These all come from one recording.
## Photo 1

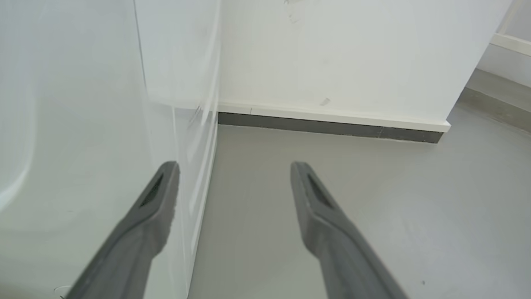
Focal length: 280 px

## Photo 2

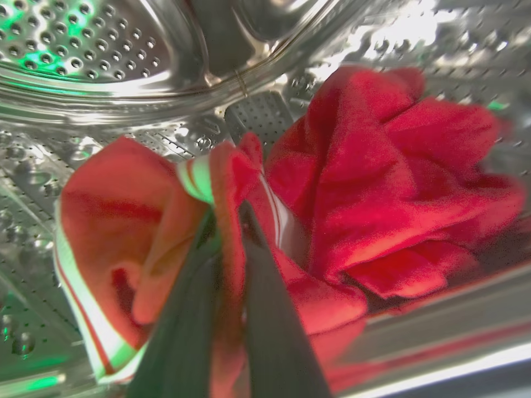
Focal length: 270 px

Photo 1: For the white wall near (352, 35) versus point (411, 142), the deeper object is point (411, 142).
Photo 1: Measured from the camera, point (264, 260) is 54.3 cm away.
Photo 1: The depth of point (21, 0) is 12.5 cm.
